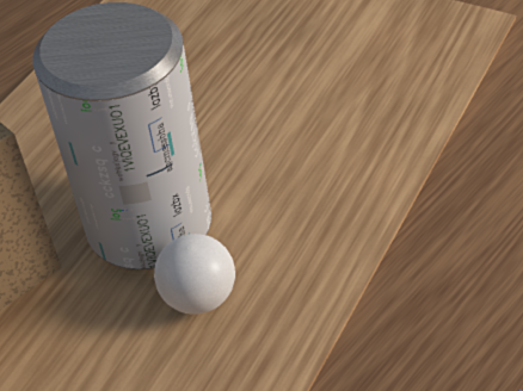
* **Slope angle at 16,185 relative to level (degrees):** 90°
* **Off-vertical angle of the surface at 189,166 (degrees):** 0°
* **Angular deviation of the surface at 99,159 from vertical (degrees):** 0°
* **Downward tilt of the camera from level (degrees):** 47°
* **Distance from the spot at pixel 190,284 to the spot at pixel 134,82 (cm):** 9.9 cm
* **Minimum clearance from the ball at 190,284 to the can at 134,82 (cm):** 0.5 cm
